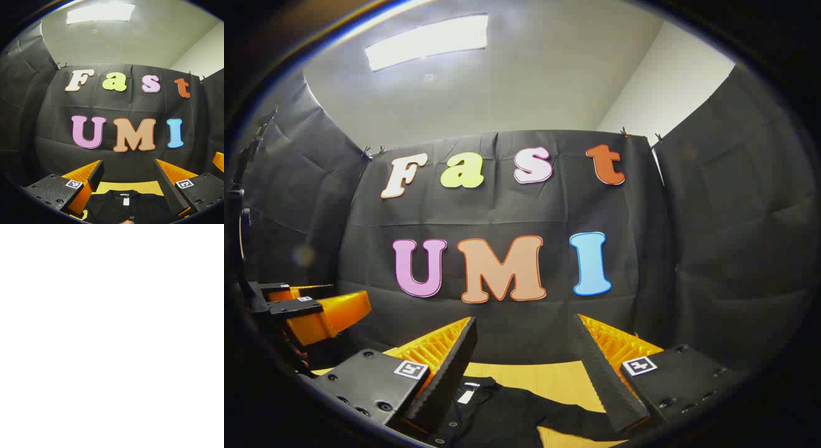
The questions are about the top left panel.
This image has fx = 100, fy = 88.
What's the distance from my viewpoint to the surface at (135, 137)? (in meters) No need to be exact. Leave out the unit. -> 0.68
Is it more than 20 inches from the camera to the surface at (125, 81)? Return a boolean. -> true
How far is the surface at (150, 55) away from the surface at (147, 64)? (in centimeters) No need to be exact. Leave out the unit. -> 34
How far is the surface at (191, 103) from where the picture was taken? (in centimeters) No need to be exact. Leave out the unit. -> 70
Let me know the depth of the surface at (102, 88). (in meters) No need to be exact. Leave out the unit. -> 0.87
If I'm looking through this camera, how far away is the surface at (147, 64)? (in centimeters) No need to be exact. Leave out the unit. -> 216
